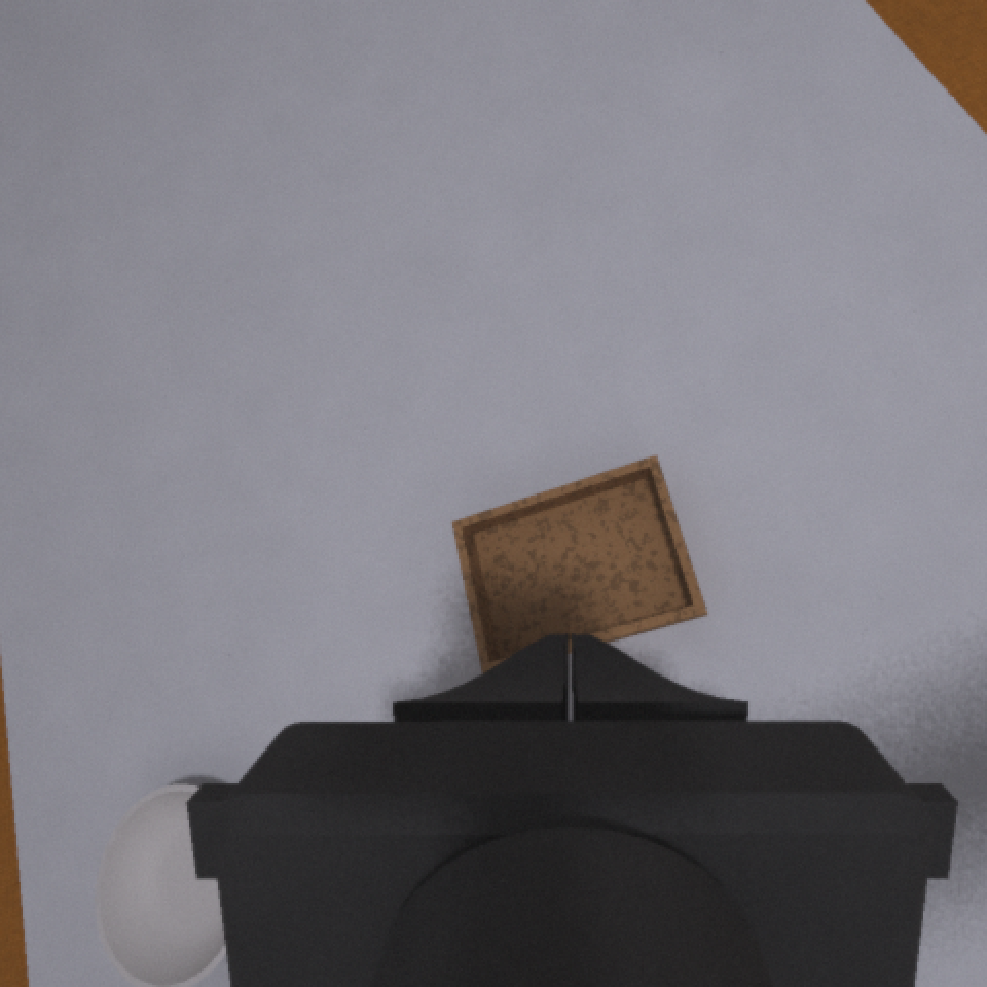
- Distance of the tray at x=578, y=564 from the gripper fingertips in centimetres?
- 11.8 cm
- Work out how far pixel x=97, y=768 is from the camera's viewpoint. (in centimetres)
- 33.7 cm
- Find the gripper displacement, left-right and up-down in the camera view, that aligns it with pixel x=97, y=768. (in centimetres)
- left: 25.9 cm, then down: 13.1 cm
